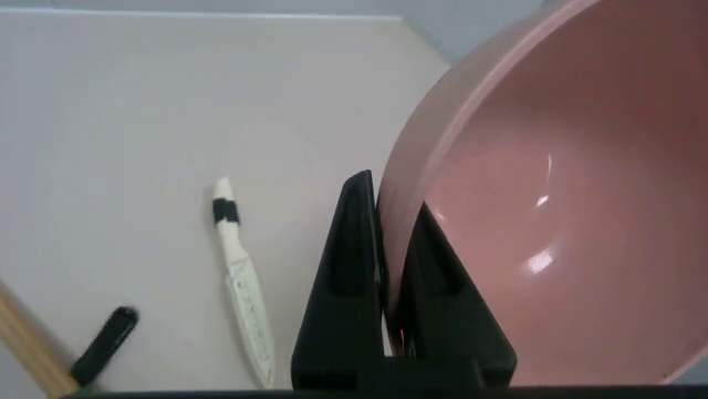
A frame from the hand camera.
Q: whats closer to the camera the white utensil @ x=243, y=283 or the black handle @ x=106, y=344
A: The black handle.
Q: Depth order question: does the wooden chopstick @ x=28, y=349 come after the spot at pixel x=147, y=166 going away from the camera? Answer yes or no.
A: No.
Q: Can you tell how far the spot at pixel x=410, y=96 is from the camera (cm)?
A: 64.8 cm.
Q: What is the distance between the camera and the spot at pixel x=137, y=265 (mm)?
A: 293 mm.
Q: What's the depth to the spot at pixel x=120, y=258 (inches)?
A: 11.5 in.
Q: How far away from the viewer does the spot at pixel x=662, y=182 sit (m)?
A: 0.141 m.
